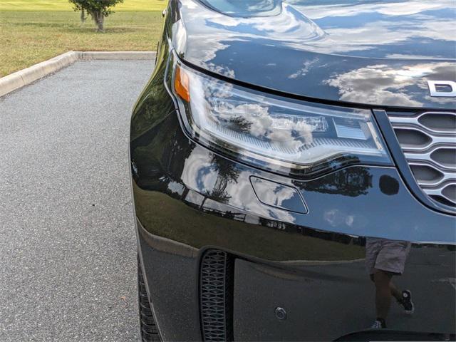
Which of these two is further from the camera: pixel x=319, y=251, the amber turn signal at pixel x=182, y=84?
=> the amber turn signal at pixel x=182, y=84
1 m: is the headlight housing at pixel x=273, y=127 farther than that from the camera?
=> yes
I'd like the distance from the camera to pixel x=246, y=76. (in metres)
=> 2.09 m
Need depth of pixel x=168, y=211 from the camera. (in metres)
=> 2.08 m
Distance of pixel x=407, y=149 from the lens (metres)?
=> 1.93 m
